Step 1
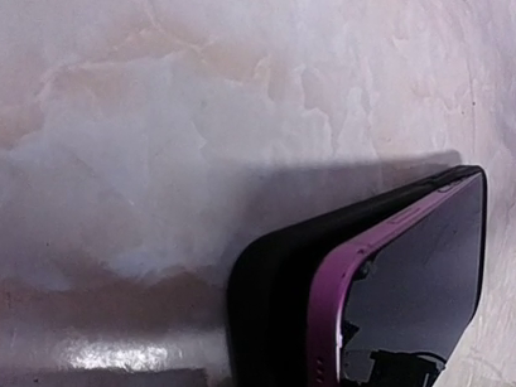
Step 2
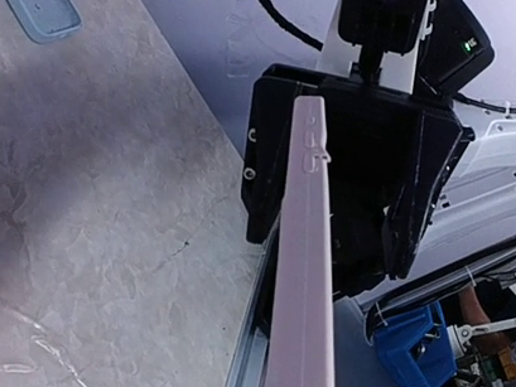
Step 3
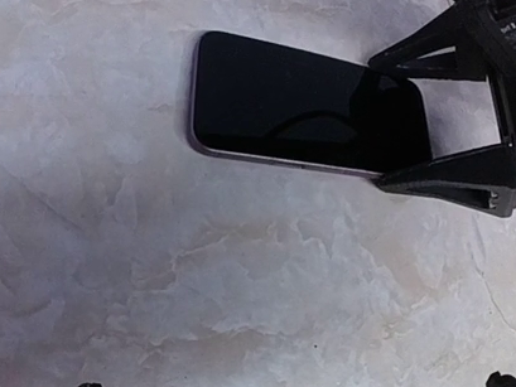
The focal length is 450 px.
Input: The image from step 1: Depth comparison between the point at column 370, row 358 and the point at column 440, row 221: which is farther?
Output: point at column 440, row 221
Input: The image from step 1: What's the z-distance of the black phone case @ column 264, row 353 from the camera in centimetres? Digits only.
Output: 9.0
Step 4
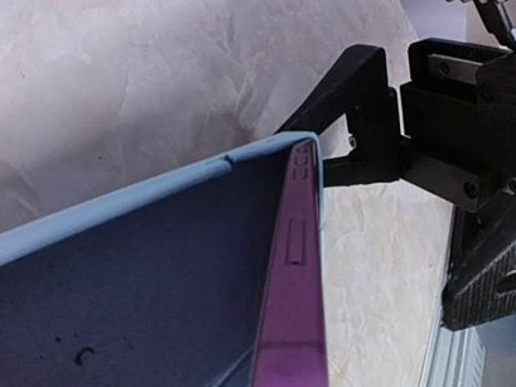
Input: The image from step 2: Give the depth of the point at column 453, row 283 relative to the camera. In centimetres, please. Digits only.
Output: 71.5
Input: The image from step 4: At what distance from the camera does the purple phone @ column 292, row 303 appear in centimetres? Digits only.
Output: 6.9
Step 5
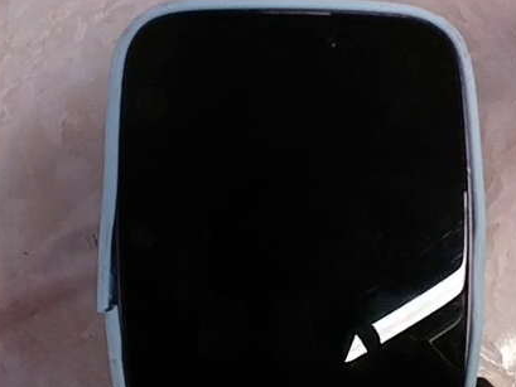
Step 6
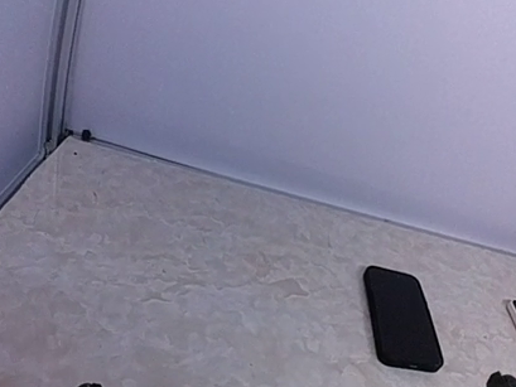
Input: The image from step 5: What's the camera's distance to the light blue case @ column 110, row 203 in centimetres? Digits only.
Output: 8.2
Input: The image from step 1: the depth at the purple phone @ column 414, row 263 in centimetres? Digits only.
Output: 11.4
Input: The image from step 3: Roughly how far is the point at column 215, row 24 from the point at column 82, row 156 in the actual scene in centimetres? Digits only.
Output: 10.4
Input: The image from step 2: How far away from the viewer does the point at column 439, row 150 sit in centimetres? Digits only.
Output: 18.4
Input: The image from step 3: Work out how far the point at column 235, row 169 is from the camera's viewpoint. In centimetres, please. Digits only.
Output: 21.6
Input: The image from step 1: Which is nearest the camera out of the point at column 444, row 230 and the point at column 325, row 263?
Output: point at column 325, row 263
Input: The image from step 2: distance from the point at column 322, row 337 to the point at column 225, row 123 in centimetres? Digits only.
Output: 60.2
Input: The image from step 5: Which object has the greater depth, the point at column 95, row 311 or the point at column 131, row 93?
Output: point at column 95, row 311
